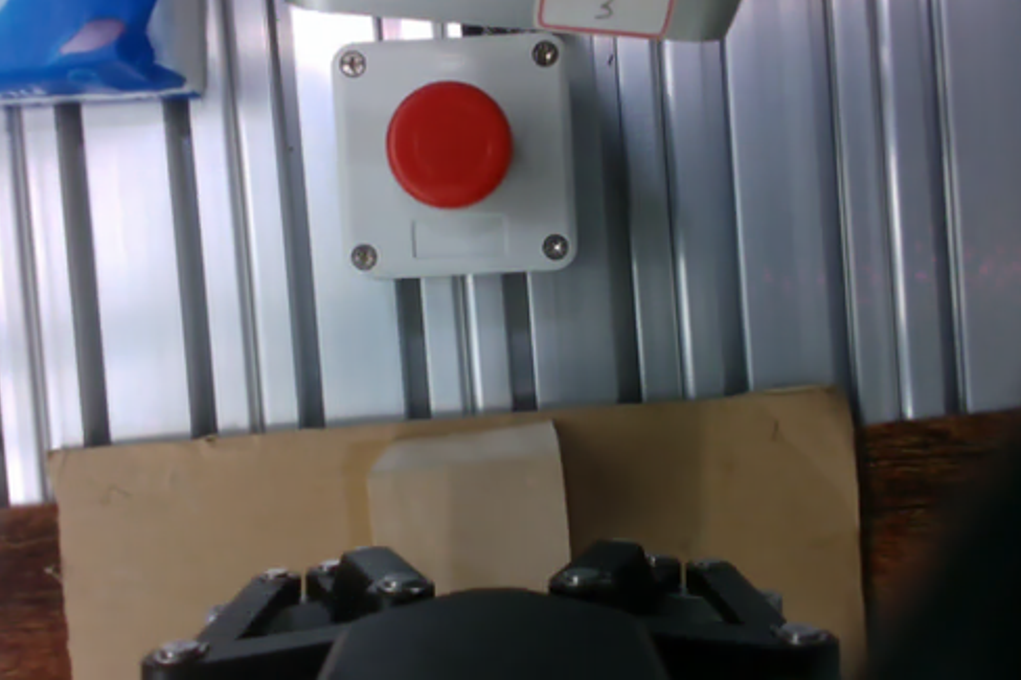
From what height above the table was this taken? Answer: 0.348 meters
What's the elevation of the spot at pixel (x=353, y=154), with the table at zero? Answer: 0.071 meters
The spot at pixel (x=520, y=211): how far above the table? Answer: 0.070 meters
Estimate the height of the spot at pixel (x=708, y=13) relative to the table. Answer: 0.179 meters
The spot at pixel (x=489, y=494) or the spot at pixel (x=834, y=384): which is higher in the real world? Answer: the spot at pixel (x=489, y=494)
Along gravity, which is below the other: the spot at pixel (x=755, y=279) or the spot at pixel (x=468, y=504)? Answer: the spot at pixel (x=755, y=279)
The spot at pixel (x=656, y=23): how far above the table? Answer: 0.179 meters
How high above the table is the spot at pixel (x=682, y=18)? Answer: 0.180 meters
